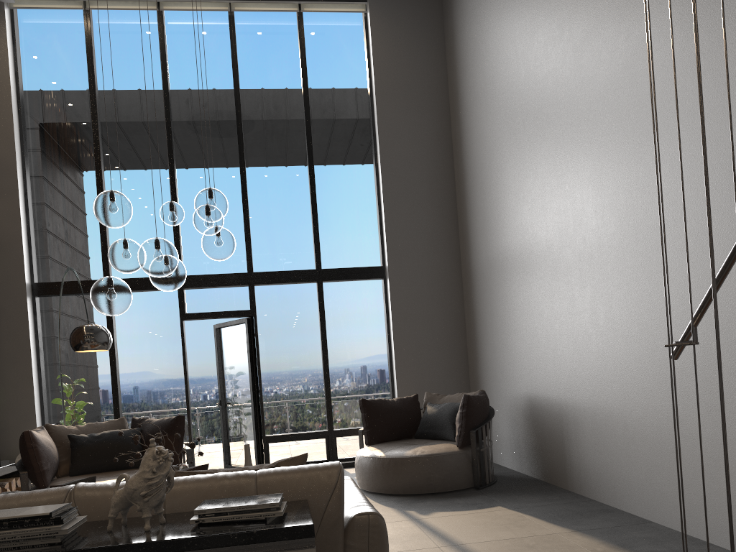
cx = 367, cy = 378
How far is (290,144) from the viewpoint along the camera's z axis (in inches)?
316

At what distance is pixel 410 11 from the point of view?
7986 mm

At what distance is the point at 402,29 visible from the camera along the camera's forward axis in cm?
797

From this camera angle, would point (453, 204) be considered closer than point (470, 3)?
No

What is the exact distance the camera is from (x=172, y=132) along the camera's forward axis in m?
7.79

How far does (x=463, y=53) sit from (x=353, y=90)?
1.53 m

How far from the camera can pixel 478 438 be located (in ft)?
19.8

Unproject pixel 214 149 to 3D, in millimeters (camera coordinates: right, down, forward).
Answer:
(-1923, -2873, 7884)

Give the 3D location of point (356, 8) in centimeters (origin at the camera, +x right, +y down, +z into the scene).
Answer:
(-15, -470, 801)

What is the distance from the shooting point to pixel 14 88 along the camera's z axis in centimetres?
739

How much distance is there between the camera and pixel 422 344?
7990 mm

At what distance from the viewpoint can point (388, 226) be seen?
7931 mm

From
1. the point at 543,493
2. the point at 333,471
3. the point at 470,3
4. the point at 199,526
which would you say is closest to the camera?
the point at 199,526

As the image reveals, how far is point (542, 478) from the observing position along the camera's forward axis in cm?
604

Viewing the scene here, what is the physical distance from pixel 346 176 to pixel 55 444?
187 inches

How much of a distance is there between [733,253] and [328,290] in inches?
253

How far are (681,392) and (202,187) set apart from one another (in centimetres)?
617

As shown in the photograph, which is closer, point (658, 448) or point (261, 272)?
point (658, 448)

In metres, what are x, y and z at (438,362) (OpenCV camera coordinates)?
(0.90, -0.20, 8.02)

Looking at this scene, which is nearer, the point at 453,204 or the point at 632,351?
the point at 632,351

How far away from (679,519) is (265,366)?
5.26 metres

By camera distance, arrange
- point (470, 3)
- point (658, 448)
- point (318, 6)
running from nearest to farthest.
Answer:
point (658, 448), point (470, 3), point (318, 6)

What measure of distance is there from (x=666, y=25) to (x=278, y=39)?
561 cm
